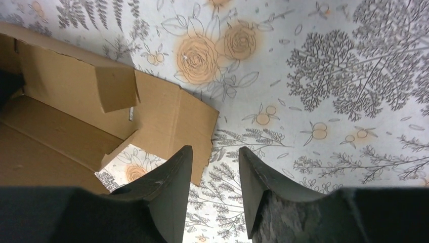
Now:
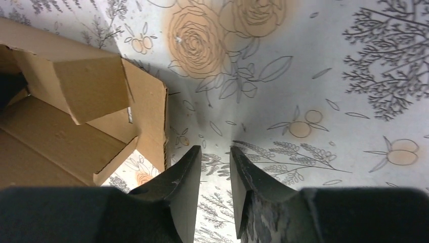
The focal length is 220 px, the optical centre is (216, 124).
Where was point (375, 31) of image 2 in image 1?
[301, 61]
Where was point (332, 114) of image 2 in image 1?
[281, 108]
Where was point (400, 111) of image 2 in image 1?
[316, 106]
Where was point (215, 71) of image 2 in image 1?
[209, 79]
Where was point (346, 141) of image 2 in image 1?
[290, 125]
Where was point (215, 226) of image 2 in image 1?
[195, 208]
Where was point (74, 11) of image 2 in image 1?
[100, 30]
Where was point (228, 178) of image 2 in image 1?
[211, 162]
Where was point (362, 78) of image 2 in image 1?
[296, 86]
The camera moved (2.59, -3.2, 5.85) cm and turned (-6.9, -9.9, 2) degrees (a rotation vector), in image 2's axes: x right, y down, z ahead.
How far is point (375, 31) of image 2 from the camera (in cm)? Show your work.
In image 1: (301, 61)
Lens distortion: small
Corrected for the turn = (301, 61) rotated by (6.9, 9.9, -2) degrees = (351, 20)
Parallax in x = 351 − 375 = -24 px
Pixels from centre = 351 − 216 = 135 px
Depth = (focal length × move right − pixels from centre × move ahead) ÷ parallax = (220 × 2.59 − 135 × 5.85) ÷ (-24) = (569.8 − 789.75) ÷ (-24) = -219.95 ÷ (-24) = 9.2 cm
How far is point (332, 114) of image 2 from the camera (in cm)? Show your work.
In image 1: (281, 108)
Lens distortion: small
Corrected for the turn = (281, 108) rotated by (6.9, 9.9, -2) degrees = (326, 76)
Parallax in y = 76 − 114 = -38 px
Pixels from centre = 76 − 124 = -48 px
Depth = (focal length × move down − pixels from centre × move ahead) ÷ parallax = (220 × (-3.2) − (-48) × 5.85) ÷ (-38) = (-704 − (-280.8)) ÷ (-38) = -423.2 ÷ (-38) = 11.1 cm
